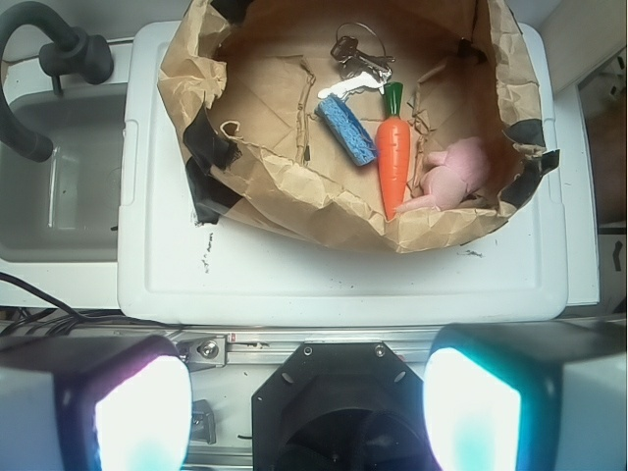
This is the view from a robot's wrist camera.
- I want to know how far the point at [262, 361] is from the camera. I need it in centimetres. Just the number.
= 29.5
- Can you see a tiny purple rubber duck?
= no
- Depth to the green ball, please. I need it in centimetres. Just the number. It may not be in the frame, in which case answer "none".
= none
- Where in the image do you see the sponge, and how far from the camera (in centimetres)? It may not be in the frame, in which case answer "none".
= [347, 130], 28.3 centimetres
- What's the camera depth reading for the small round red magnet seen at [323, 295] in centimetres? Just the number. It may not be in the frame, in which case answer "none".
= none
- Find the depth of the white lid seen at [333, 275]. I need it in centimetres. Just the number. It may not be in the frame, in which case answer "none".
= 29.6
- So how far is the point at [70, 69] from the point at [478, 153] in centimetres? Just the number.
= 40.2
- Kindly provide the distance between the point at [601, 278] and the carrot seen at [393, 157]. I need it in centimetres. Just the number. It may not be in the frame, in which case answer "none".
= 24.7
